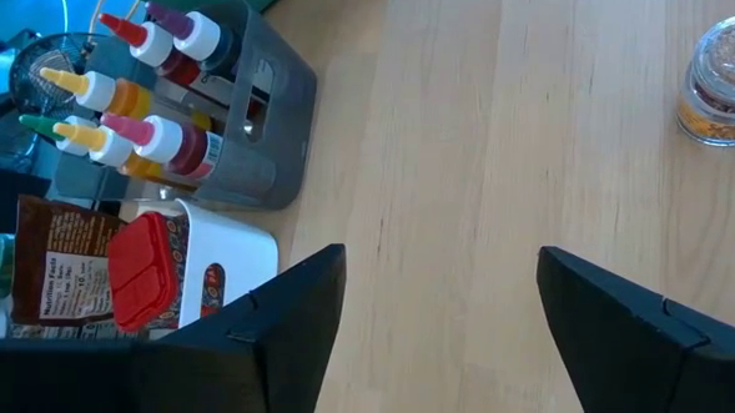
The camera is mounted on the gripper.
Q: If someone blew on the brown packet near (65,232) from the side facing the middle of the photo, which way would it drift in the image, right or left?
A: Left.
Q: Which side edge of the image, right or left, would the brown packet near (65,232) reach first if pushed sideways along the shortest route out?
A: Left.
